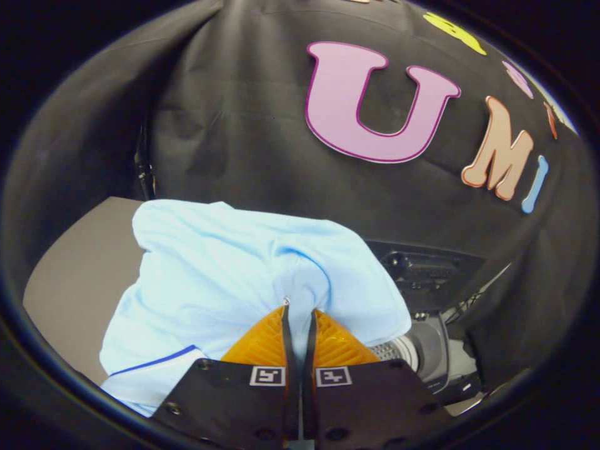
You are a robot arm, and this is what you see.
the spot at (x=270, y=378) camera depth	5.8 centimetres
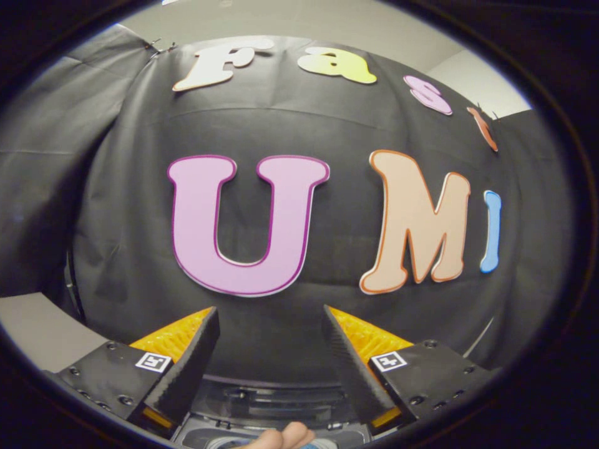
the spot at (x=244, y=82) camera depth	39.0 centimetres
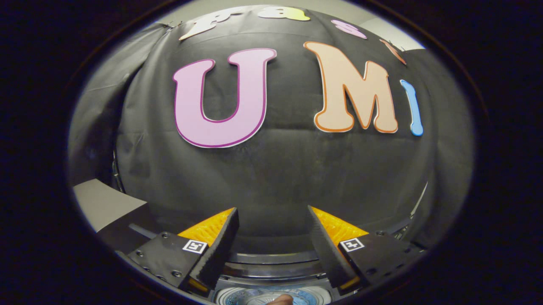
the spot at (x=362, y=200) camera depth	33.0 centimetres
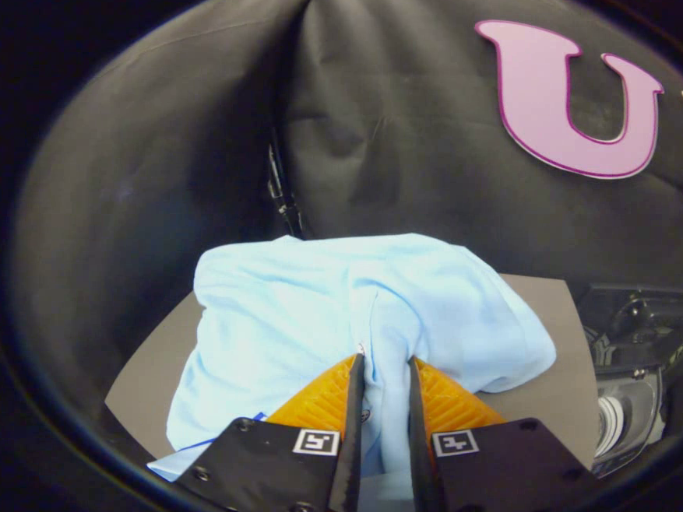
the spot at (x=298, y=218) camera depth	49.3 centimetres
